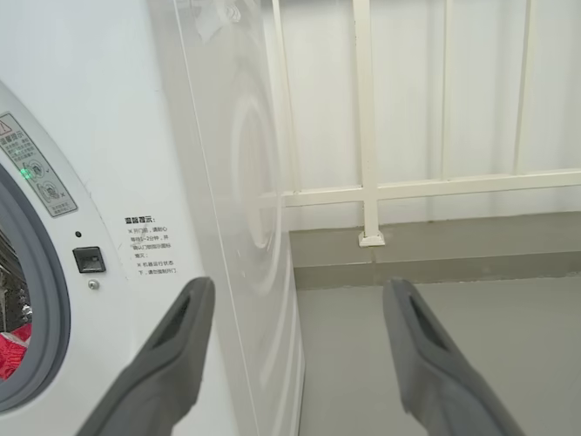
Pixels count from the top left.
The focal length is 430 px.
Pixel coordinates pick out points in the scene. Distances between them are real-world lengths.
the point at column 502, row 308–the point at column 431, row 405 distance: 1108mm
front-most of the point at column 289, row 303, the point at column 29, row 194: the point at column 29, row 194
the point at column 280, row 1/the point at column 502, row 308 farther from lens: the point at column 280, row 1
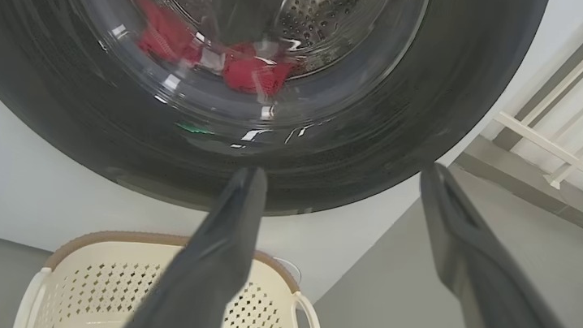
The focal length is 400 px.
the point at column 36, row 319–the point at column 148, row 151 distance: 189mm
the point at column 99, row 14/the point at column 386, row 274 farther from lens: the point at column 386, row 274
